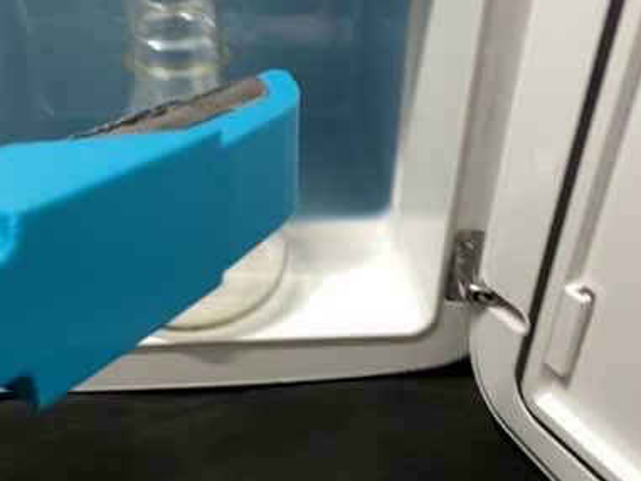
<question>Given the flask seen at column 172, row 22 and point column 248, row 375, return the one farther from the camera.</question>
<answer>Point column 248, row 375 lies farther out.</answer>
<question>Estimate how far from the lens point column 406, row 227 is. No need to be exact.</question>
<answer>That's 35 centimetres.</answer>
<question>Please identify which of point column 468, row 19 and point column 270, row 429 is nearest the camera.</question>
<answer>It looks like point column 468, row 19 is nearer.</answer>
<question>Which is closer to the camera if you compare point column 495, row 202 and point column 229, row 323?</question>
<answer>Point column 495, row 202.</answer>
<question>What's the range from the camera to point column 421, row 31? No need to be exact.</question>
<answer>Close to 30 centimetres.</answer>
